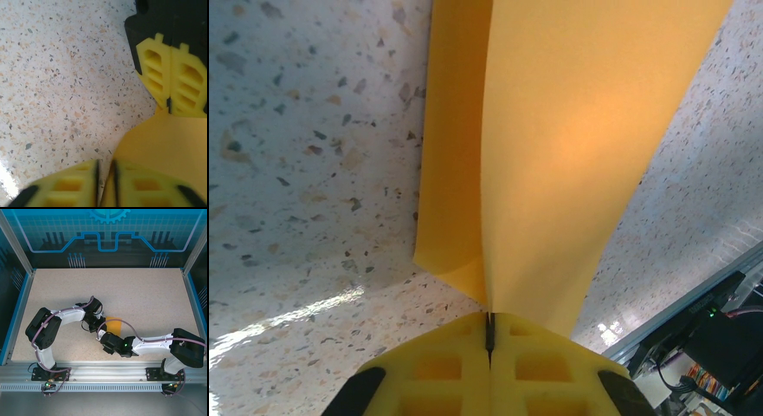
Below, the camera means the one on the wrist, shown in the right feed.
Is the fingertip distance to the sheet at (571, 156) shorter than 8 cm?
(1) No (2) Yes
2
